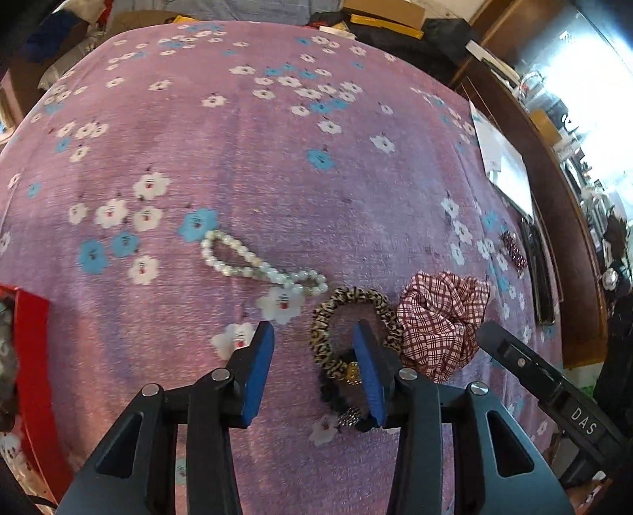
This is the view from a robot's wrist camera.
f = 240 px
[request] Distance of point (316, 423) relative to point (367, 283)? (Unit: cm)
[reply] 9.4 cm or so.
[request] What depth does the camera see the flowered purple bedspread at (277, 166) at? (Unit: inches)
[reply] The depth is 6.5 in.
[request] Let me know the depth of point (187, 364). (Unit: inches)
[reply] Maybe 4.4 in.
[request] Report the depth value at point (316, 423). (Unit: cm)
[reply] The depth is 12.0 cm.
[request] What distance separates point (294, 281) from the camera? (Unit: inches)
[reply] It's 5.6 in away.
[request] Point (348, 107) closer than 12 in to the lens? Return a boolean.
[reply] true
